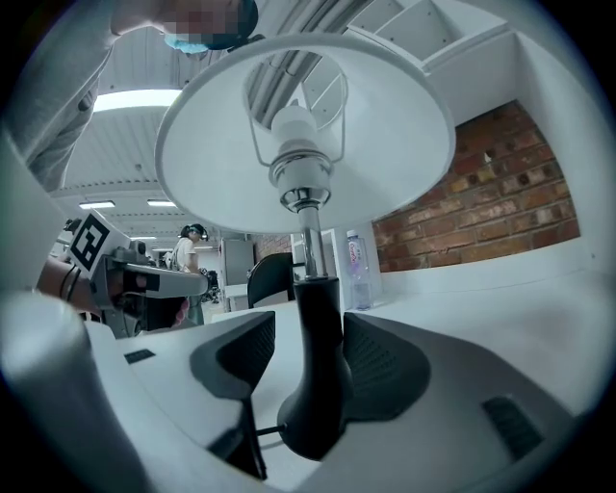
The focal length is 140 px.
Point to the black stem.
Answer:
(316, 376)

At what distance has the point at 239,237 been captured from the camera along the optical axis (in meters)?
3.335

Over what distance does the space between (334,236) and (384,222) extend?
1.011 ft

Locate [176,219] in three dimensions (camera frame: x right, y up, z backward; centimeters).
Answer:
(-394.3, 74.6, -343.3)

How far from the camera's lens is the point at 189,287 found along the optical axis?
0.145m

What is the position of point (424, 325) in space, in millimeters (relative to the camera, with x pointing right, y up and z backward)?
(225, -159, -216)

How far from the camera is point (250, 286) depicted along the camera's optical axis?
56.3 cm

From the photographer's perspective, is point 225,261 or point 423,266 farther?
point 225,261

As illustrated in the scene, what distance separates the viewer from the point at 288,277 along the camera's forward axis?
2.257ft

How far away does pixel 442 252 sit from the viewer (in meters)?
0.401

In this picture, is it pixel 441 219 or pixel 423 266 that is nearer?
pixel 441 219

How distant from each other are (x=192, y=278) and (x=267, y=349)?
5.45 inches

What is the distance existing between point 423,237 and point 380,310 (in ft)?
1.070

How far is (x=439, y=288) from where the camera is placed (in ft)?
1.154

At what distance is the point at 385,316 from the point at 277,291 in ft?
1.555

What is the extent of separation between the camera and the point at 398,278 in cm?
47.0

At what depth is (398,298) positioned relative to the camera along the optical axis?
1.333ft

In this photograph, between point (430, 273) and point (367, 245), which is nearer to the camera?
point (430, 273)
